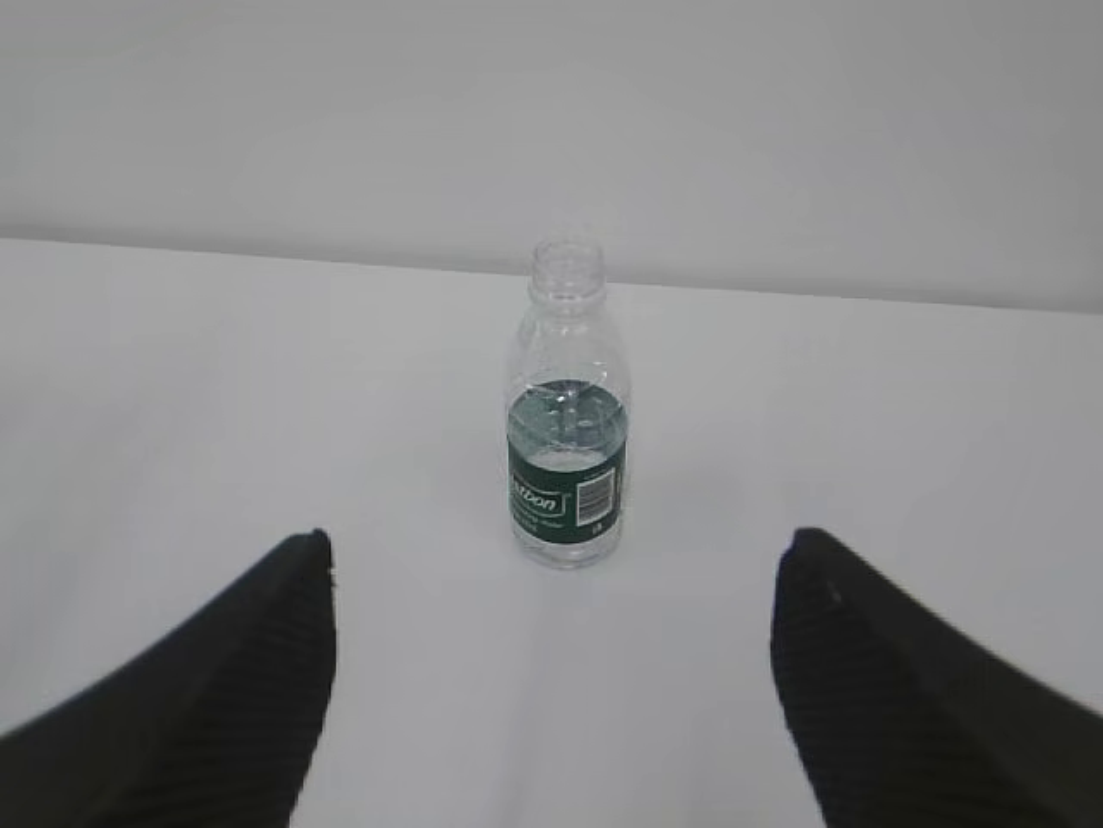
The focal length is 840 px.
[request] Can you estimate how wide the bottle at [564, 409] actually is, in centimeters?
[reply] about 6 centimeters
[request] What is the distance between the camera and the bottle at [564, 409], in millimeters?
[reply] about 368 millimeters
